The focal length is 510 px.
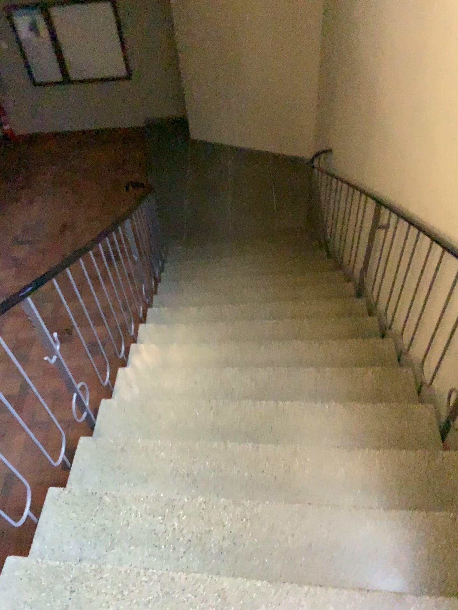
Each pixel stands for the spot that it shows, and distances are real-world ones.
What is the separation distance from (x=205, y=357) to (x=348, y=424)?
102cm

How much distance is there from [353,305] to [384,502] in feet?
6.31

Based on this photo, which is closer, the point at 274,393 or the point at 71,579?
the point at 71,579

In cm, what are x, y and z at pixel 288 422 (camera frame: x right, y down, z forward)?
(28, 57, 236)

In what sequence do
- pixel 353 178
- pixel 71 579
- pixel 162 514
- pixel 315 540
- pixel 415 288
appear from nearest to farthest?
pixel 71 579 → pixel 315 540 → pixel 162 514 → pixel 415 288 → pixel 353 178

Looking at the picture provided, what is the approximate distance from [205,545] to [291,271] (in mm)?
2953

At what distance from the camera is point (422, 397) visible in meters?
2.49

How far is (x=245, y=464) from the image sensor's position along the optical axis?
6.82ft

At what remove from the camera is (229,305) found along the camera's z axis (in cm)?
382

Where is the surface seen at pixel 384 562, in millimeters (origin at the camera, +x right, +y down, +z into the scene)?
(508, 859, 1650)

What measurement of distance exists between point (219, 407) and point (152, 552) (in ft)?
2.91

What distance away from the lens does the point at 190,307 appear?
3.83m

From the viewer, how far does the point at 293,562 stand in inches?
65.4

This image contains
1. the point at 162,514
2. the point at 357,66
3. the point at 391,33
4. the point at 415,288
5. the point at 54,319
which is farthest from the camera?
the point at 357,66

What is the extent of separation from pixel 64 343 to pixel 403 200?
2068 millimetres

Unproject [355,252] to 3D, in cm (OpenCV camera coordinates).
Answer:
(102, -37, 405)

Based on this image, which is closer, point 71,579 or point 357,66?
point 71,579

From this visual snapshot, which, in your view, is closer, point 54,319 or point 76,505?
point 76,505

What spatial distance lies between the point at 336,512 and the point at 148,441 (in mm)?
887

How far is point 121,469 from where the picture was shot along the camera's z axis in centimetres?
210

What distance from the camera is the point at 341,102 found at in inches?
183

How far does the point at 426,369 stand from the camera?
2.53 meters

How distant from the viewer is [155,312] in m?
3.79
